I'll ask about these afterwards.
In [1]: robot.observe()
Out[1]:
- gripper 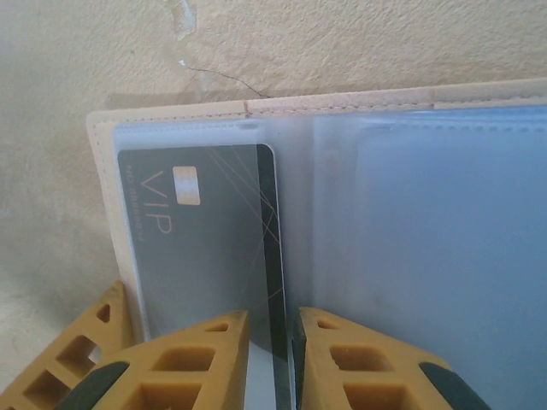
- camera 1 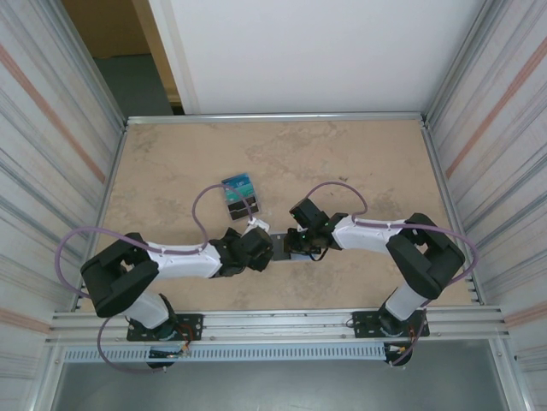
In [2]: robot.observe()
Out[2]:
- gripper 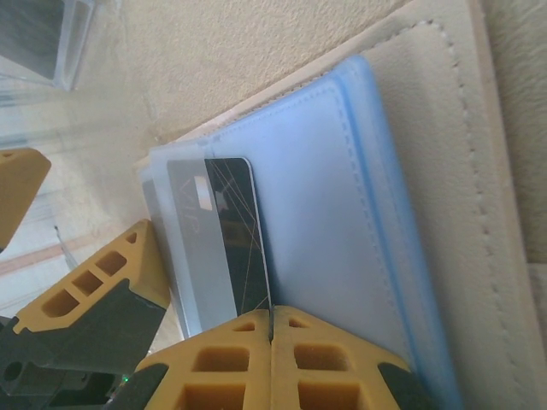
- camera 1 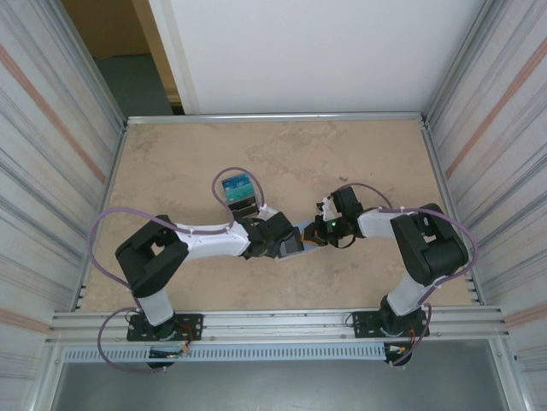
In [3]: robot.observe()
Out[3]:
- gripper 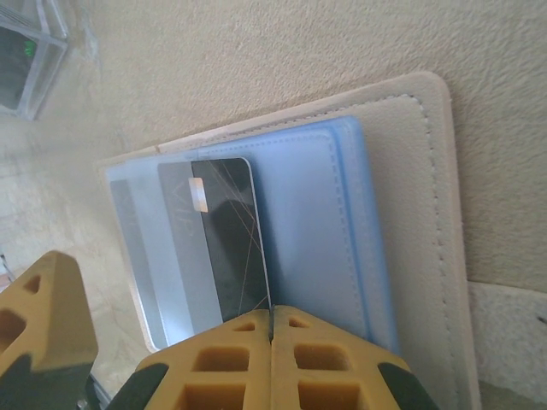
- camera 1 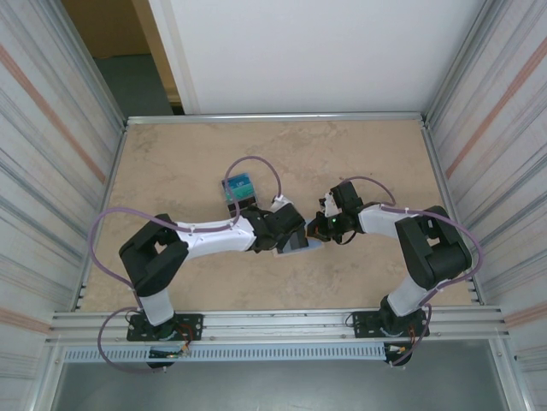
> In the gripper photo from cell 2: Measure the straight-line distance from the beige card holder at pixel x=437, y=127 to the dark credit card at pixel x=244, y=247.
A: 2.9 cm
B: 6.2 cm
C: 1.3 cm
B
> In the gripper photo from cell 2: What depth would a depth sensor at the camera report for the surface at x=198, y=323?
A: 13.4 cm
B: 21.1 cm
A
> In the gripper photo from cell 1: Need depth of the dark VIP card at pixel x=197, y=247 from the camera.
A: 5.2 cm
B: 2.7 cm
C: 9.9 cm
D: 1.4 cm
C
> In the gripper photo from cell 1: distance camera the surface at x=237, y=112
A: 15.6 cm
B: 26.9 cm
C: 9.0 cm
C
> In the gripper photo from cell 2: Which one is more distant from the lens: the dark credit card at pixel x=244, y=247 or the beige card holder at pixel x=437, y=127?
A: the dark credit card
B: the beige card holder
A
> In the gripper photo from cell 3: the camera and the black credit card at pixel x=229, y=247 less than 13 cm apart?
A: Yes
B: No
A
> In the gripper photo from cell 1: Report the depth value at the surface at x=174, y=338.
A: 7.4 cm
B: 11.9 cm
A
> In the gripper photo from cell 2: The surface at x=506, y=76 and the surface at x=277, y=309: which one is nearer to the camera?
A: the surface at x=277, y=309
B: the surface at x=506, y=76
B
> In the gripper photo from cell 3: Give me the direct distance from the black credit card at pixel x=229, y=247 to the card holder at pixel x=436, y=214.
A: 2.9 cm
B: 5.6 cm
B
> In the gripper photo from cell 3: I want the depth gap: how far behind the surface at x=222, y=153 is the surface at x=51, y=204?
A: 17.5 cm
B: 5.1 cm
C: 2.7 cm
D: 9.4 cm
A
